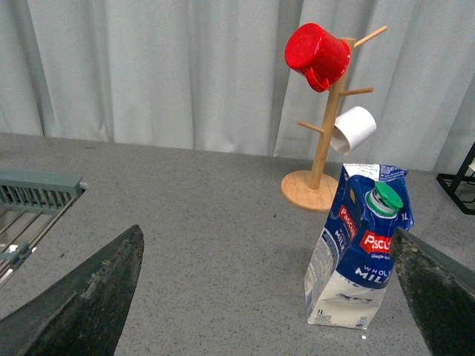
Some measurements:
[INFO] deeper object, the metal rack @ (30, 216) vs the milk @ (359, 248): metal rack
